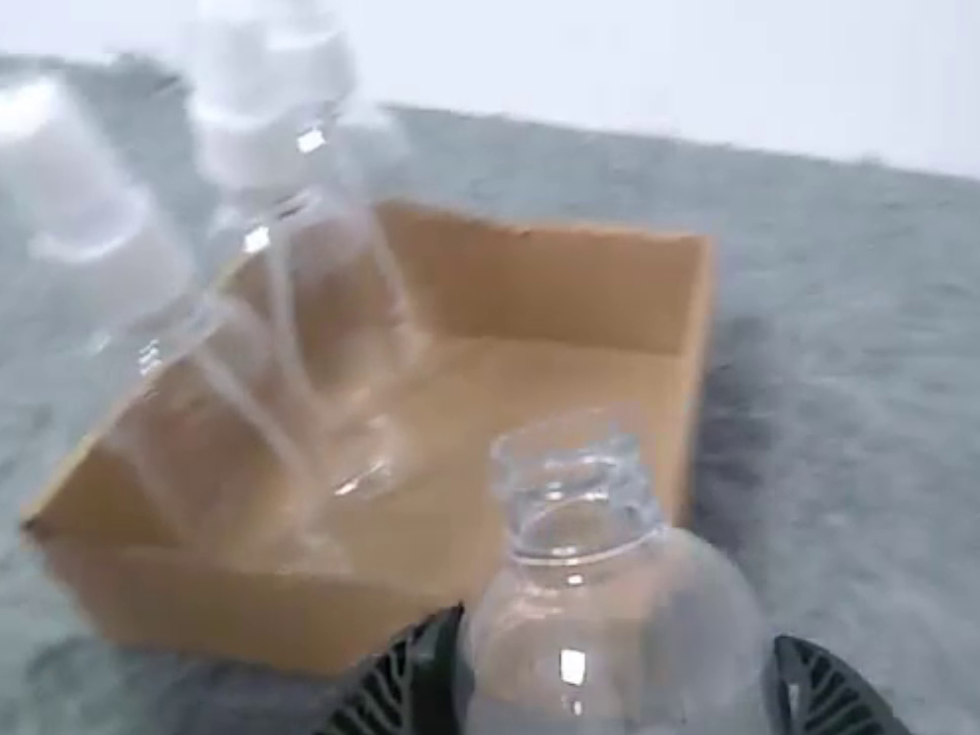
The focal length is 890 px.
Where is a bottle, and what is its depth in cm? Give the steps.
Position in the image: (615, 647)
Edge pixels: (459, 690), (766, 664)
Apparent size = √((766 − 459)² + (690 − 664)²) = 308 px
Real size ≈ 4.1 cm
Depth = focal length × real size ÷ apparent size = 890 × 4.1 ÷ 308 = 11.8 cm
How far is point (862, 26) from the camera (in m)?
0.394
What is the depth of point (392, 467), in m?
0.275
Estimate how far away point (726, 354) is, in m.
0.296
